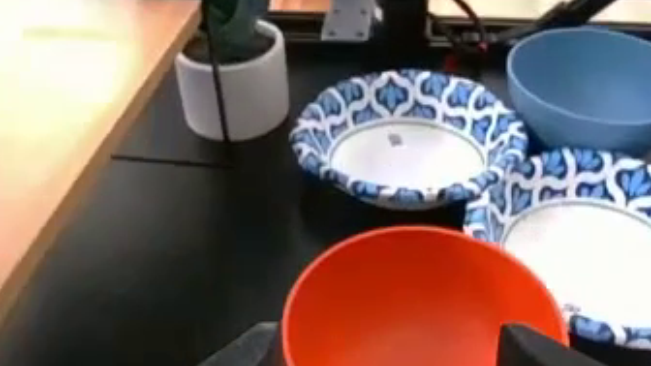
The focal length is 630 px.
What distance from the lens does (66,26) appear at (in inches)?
16.84

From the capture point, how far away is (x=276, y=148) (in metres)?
0.568

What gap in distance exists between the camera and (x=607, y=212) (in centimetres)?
47.9

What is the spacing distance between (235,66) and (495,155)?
0.225 meters

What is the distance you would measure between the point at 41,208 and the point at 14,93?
10.9cm

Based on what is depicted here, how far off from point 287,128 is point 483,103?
6.98 inches

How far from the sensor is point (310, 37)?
2.304 feet

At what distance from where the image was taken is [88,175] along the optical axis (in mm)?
315

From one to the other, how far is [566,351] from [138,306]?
1.261 ft

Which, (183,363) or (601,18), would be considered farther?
(601,18)

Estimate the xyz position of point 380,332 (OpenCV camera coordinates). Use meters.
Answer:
(0.034, 0.093, 0.384)

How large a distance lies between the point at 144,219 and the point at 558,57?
0.395 m

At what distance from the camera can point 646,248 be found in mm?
448

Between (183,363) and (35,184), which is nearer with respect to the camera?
(35,184)

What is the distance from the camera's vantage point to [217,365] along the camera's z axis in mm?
85

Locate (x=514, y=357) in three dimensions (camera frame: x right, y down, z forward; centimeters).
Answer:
(3.0, 2.7, 9.5)

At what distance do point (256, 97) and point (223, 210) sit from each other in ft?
0.369

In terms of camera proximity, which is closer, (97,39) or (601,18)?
(97,39)

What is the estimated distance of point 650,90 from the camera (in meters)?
0.551

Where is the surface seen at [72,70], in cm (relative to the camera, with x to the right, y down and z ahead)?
(-15.1, -6.6, 38.3)

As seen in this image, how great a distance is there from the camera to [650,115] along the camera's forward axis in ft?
1.790

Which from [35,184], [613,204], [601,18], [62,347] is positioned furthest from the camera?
[601,18]

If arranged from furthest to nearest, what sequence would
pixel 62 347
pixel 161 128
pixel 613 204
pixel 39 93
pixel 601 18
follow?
pixel 601 18 → pixel 161 128 → pixel 613 204 → pixel 62 347 → pixel 39 93
